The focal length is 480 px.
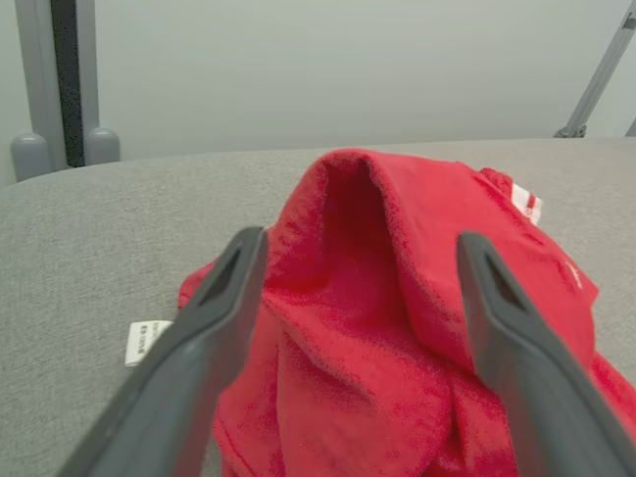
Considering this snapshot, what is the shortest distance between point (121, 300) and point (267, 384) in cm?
12.0

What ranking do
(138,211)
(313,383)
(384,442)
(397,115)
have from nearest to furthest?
(384,442) < (313,383) < (138,211) < (397,115)

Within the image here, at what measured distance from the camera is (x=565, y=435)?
0.062 metres

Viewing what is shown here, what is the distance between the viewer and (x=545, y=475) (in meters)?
0.061

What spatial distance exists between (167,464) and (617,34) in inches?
46.50

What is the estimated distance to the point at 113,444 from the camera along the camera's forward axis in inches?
2.52

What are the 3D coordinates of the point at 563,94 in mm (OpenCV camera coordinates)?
(544, -320, 997)

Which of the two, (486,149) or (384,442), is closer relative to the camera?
(384,442)

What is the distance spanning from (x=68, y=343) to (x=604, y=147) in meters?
0.669

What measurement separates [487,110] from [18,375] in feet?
2.951

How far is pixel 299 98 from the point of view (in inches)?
28.61

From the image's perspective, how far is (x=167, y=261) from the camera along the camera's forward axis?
296 millimetres

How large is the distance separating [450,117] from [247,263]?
87.0 centimetres

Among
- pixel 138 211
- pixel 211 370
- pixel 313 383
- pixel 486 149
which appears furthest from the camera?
pixel 486 149

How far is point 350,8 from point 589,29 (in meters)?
0.560

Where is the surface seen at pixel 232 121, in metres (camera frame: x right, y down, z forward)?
(-0.125, -0.171, 0.706)

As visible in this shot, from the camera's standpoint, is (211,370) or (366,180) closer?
(211,370)

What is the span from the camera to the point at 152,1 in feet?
1.822

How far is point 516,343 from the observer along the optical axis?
7.5cm

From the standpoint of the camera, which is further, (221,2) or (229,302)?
(221,2)

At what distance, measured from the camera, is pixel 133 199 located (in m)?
0.345

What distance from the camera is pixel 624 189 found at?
479 millimetres

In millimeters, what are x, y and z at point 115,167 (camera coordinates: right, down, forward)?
(-163, -57, 397)
